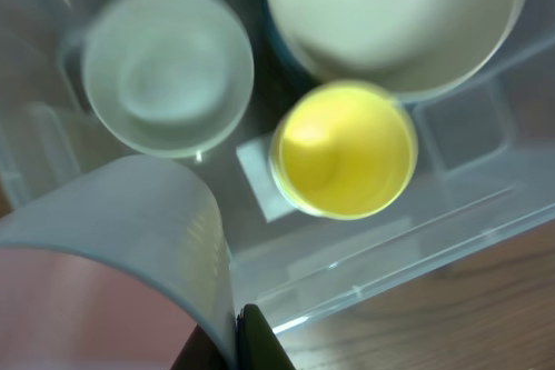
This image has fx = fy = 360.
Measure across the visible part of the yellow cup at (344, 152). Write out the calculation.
Real size ~ 7.6 cm
Endpoints: (296, 104), (392, 200)
Size in the image = sqrt((392 - 296)**2 + (200 - 104)**2) = 136 px
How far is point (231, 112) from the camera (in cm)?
26.8
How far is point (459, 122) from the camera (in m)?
0.328
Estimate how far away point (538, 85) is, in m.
0.328
